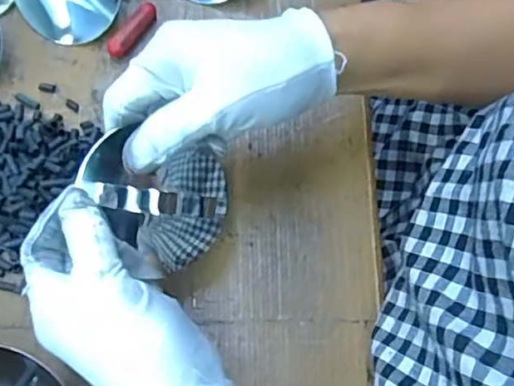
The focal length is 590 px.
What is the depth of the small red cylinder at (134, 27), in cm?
42.6
